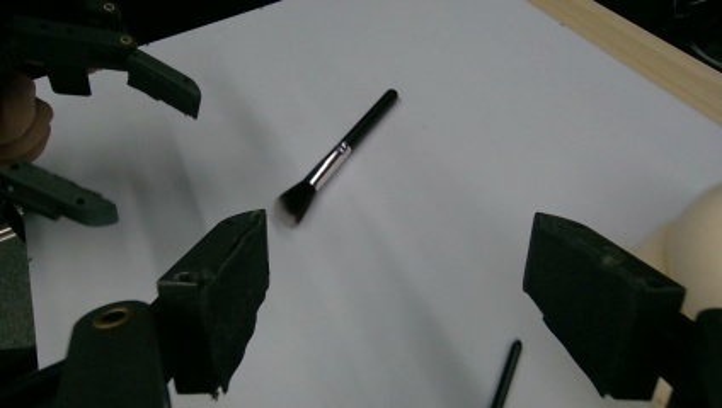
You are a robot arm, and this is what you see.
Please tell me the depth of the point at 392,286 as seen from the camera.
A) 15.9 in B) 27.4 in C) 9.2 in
C
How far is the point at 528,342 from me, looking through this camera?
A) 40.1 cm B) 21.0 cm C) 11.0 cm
B
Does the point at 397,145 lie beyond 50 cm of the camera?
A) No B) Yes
A
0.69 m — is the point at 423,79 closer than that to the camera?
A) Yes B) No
A
